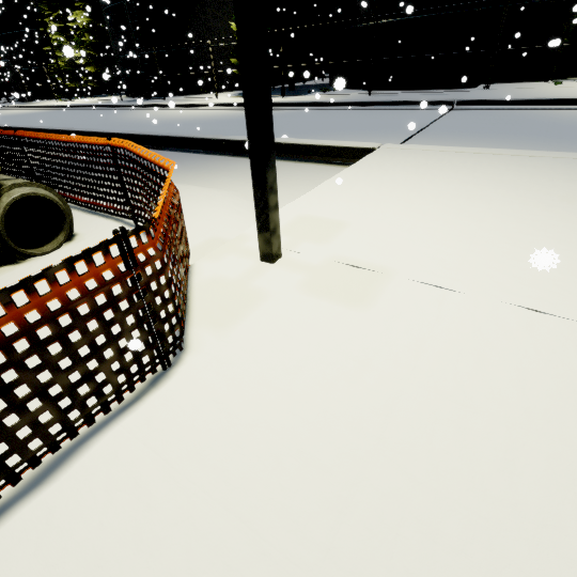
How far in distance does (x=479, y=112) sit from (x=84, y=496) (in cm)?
1457

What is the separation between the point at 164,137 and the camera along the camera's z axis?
438 inches

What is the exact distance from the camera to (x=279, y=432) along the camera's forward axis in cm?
201

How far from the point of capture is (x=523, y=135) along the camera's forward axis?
9.02m

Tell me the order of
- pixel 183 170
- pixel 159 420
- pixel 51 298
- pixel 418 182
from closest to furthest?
pixel 51 298
pixel 159 420
pixel 418 182
pixel 183 170

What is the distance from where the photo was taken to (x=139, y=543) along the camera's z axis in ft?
5.08

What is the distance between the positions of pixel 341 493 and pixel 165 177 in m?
3.14

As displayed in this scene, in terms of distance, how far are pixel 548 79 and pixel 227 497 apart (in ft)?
69.8

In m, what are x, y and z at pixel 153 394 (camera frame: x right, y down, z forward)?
(-0.93, 0.73, 2.27)

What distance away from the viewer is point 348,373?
2.39 metres

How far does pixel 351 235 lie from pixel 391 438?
265 centimetres

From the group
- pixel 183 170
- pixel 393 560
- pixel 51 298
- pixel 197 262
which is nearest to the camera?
pixel 393 560

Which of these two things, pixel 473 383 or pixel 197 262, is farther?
pixel 197 262

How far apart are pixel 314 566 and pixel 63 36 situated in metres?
45.6

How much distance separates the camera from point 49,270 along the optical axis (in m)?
1.63

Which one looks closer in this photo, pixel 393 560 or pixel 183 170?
pixel 393 560

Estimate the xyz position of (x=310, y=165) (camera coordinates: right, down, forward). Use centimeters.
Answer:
(52, -309, 870)

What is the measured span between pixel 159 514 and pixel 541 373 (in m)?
2.45

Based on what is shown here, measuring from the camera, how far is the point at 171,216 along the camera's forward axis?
2.71m

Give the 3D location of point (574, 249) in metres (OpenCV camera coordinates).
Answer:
(2.86, -0.39, 3.64)

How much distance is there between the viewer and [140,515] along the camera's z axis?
1.64m

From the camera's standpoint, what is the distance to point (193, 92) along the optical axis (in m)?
26.4

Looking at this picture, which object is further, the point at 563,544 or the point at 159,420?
the point at 159,420
